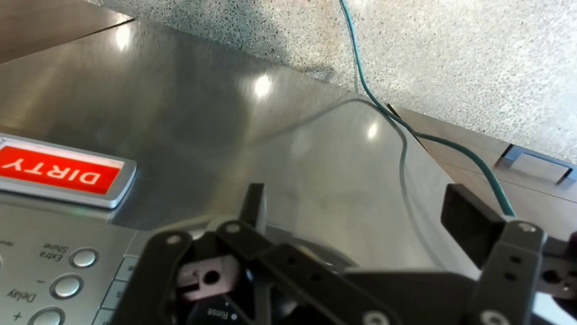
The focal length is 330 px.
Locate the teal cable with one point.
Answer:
(473, 157)

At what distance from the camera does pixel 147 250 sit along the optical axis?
10.2cm

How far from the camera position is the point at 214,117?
40.0cm

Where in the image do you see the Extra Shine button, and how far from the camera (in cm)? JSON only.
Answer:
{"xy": [84, 257], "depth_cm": 16.8}

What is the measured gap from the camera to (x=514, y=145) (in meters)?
0.732

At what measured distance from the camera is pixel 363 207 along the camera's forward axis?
1.129ft

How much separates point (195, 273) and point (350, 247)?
192mm

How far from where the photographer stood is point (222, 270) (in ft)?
0.377

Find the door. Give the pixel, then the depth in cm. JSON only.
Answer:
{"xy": [216, 122], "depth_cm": 38.9}

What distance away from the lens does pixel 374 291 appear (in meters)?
0.087

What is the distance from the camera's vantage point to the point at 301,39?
2.736ft

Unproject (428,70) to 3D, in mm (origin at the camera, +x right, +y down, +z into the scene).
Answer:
(368, -249, 885)

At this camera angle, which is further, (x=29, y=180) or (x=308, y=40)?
(x=308, y=40)

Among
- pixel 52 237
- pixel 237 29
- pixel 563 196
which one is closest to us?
pixel 52 237

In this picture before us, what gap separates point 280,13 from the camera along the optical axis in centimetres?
80.1

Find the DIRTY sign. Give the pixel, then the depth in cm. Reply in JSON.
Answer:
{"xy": [59, 171], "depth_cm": 21.9}

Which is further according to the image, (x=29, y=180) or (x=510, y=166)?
(x=510, y=166)

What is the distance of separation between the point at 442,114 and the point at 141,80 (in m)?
0.821

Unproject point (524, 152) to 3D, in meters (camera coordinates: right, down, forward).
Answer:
(0.520, -0.025, 0.738)

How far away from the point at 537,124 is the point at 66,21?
1171 mm

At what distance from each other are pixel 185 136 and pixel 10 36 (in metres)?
0.289
